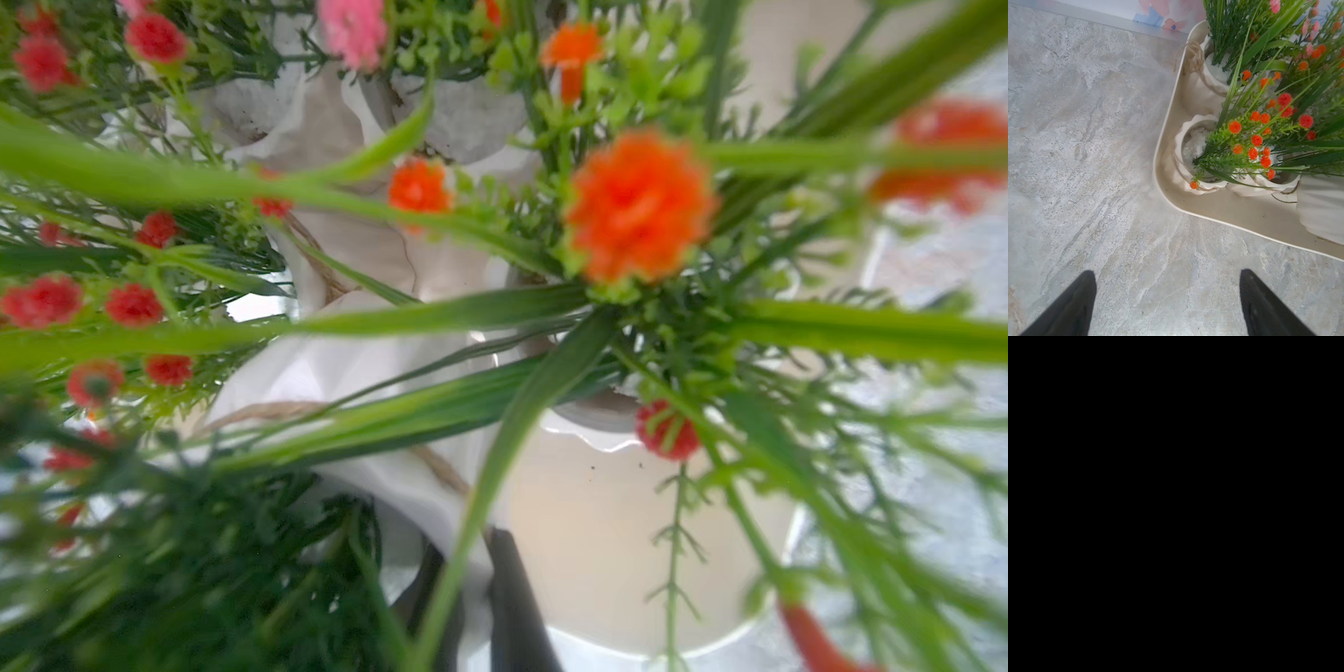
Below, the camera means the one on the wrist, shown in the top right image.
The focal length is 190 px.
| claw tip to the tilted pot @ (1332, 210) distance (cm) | 20 |
